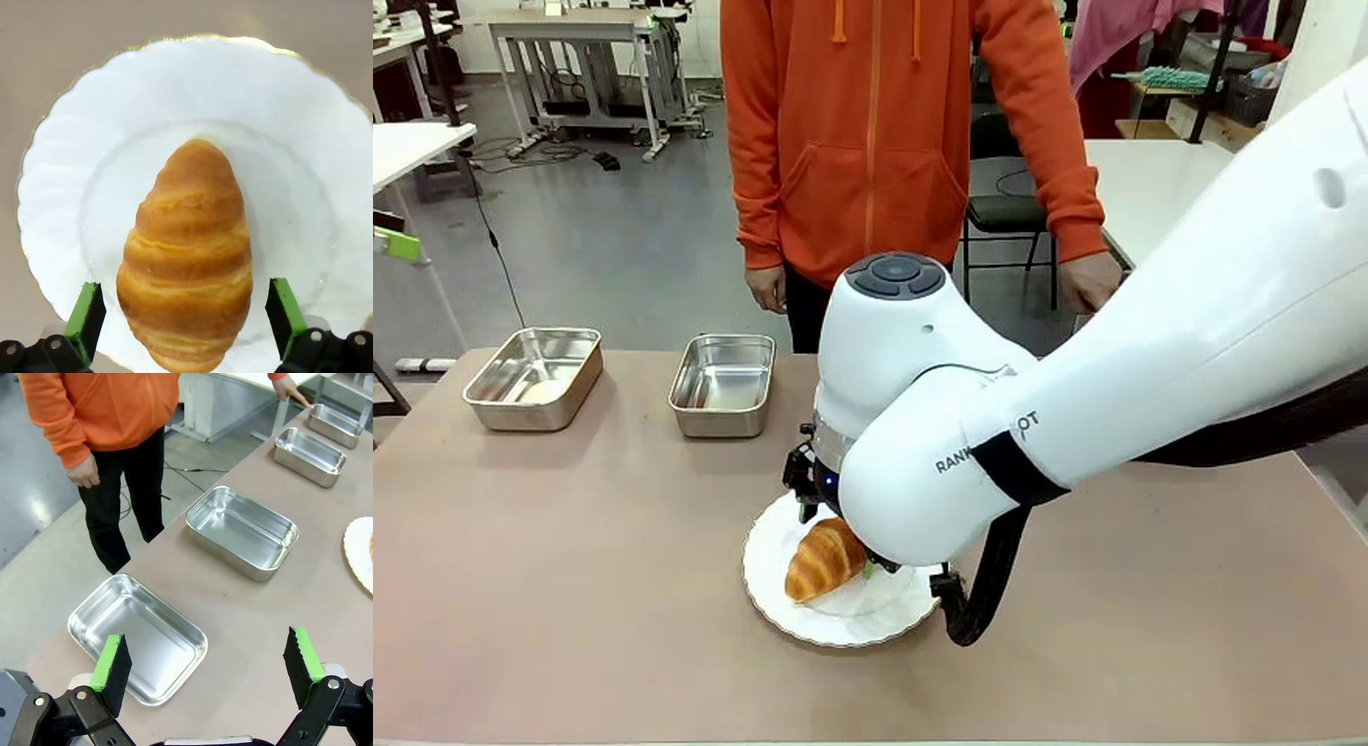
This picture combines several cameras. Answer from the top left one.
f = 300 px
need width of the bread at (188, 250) roughly 61 millimeters
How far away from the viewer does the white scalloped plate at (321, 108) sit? roughly 114 millimeters
